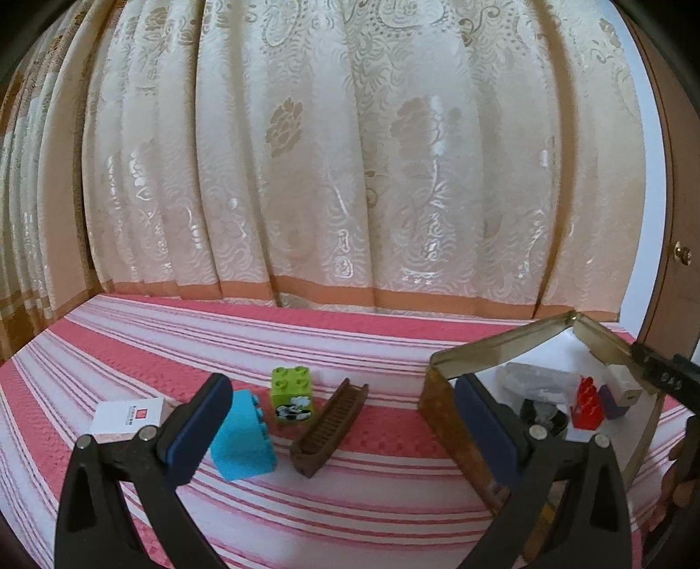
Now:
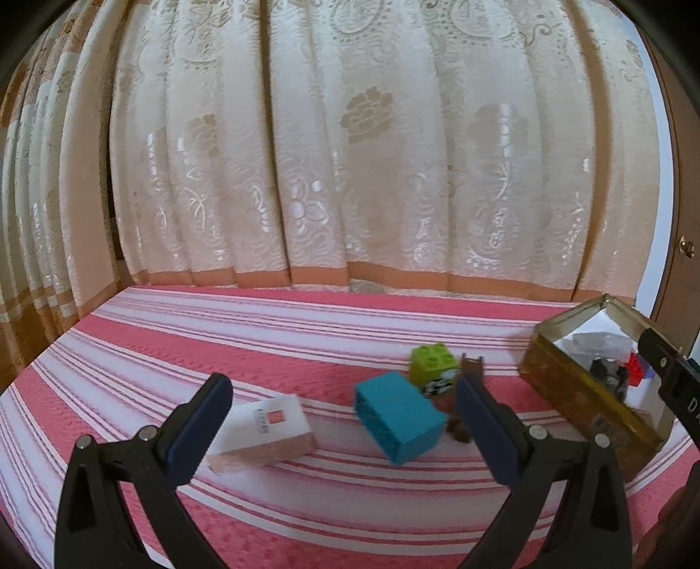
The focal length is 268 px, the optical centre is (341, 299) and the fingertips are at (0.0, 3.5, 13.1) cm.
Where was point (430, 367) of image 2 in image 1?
[277, 392]
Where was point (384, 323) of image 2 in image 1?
[290, 339]
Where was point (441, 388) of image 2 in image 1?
[298, 414]
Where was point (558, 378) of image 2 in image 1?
[452, 422]
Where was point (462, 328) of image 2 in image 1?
[371, 349]
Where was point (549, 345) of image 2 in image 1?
[442, 380]
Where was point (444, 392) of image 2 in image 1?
[305, 419]
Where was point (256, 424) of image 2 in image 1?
[127, 417]
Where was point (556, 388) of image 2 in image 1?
[449, 435]
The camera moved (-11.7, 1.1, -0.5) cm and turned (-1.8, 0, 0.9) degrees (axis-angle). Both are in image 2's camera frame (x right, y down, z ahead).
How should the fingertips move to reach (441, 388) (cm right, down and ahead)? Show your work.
In image 1: (298, 414)
Lens distortion: too large to triangulate
Depth by eye ≈ 20.6 cm
Right of the camera ≈ 8.4 cm
Down from the camera ≈ 7.5 cm
From the fingertips = (right, down, depth) - fingertips = (8.4, 7.5, 20.6) - (0.0, 3.5, 13.1) = (8.4, 4.0, 7.5) cm
Between the fingers? no
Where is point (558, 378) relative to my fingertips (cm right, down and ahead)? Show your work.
In image 1: (452, 422)
Lens distortion: too large to triangulate
Depth by eye ≈ 17.6 cm
Right of the camera ≈ 19.7 cm
Down from the camera ≈ 7.2 cm
From the fingertips = (right, down, depth) - fingertips = (19.7, 7.2, 17.6) - (0.0, 3.5, 13.1) = (19.7, 3.7, 4.5) cm
Between the fingers? no
